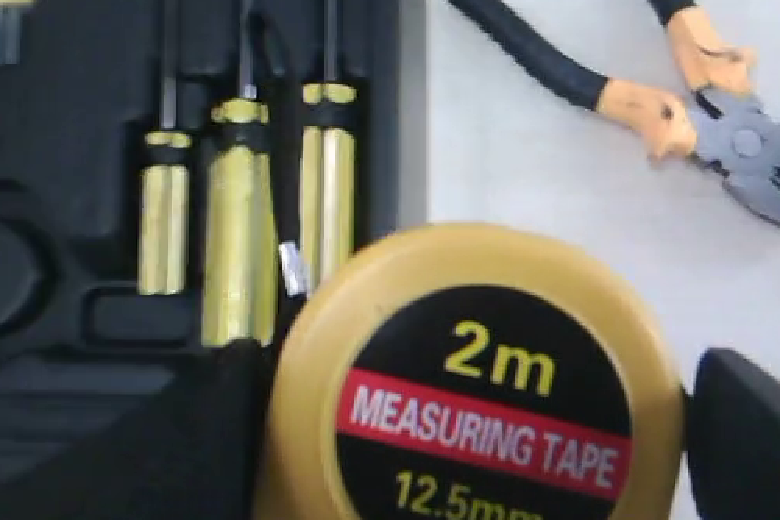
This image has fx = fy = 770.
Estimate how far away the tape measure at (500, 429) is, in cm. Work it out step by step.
Actual span ≈ 5.8 cm
Opposite edges: (272, 396), (678, 456)
Span in pixels = √((678 - 272)² + (456 - 396)²) = 410 px
Distance from the camera = focal length · actual span / span in pixels = 770 · 5.8 / 410 = 10.9 cm
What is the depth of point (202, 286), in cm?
24.5
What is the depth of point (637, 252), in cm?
25.0
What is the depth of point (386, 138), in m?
0.237
